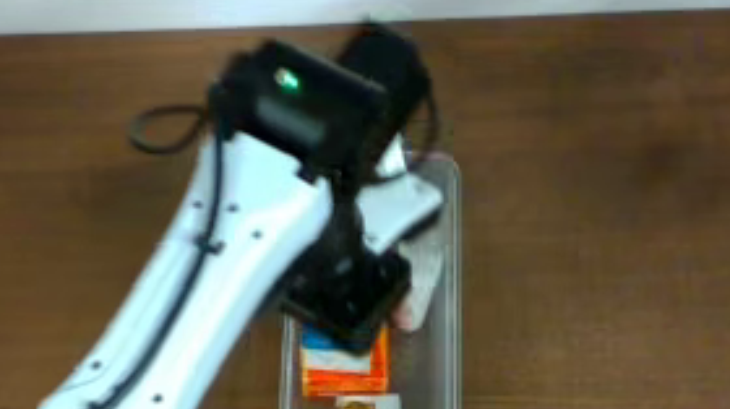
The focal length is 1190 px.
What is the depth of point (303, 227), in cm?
59.2
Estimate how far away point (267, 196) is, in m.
0.575
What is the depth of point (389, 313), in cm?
76.3
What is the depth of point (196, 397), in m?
0.575
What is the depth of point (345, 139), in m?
0.581
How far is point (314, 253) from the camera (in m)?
0.693
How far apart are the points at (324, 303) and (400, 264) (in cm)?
5.4
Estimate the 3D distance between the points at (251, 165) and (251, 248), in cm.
4.3
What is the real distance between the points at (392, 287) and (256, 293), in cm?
17.7
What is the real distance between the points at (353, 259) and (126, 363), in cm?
21.1
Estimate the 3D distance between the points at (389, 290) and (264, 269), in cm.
18.0
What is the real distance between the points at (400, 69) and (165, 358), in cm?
23.5
